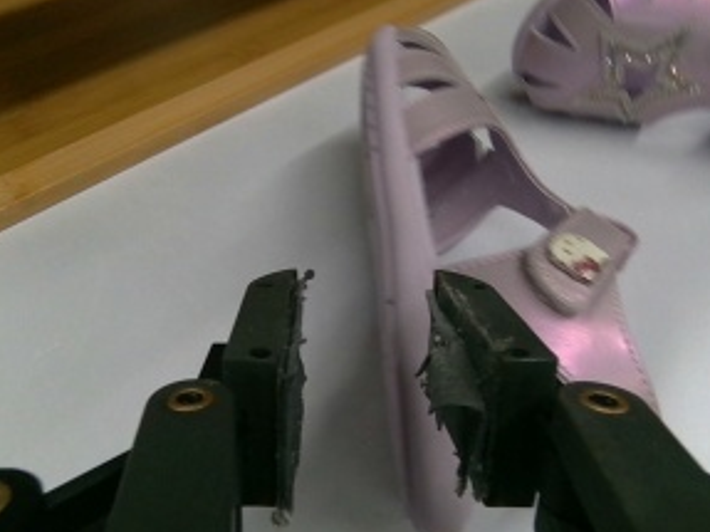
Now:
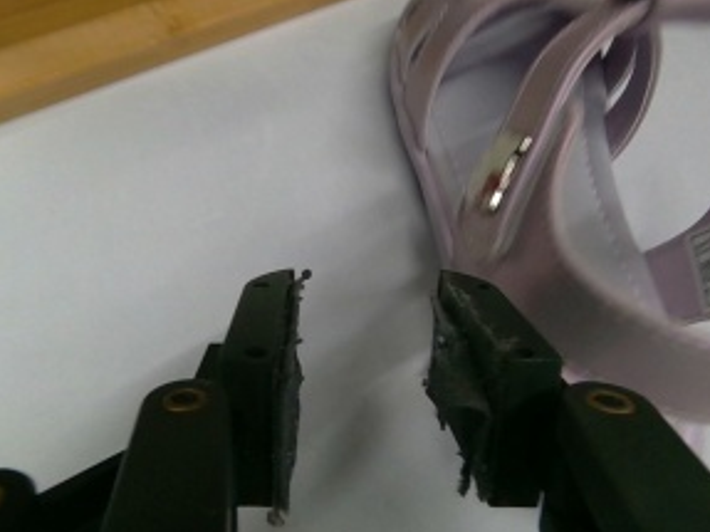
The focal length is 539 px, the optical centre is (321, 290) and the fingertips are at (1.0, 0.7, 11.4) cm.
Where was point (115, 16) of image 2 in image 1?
out of view
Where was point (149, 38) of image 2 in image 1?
out of view
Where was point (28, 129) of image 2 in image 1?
out of view
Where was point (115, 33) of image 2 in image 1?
out of view
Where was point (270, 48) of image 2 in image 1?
[106, 197]
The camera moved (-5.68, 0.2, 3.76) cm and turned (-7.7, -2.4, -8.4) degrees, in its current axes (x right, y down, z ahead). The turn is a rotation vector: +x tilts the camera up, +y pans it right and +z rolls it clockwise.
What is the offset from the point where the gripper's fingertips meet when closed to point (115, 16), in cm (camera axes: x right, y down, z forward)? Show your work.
Match in image 1: out of view, so can't triangulate
Depth by eye ≈ 18.1 cm
Right of the camera = (x - centre x) · depth / focal length = (115 - 321) · 18.1 / 539 = -6.9 cm
Down from the camera = (y - centre y) · depth / focal length = (16 - 290) · 18.1 / 539 = -9.2 cm
From the fingertips = (right, down, depth) - fingertips = (-6.9, -9.2, 18.1) - (1.0, 0.7, 11.4) = (-7.9, -9.9, 6.7) cm
Is that point where the fingertips would close? no
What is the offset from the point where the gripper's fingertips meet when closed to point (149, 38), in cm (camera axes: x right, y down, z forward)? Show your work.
Match in image 1: out of view, so can't triangulate
Depth by eye ≈ 17.8 cm
Right of the camera = (x - centre x) · depth / focal length = (149 - 321) · 17.8 / 539 = -5.7 cm
Down from the camera = (y - centre y) · depth / focal length = (38 - 290) · 17.8 / 539 = -8.3 cm
From the fingertips = (right, down, depth) - fingertips = (-5.7, -8.3, 17.8) - (1.0, 0.7, 11.4) = (-6.7, -9.0, 6.4) cm
Is that point where the fingertips would close? no
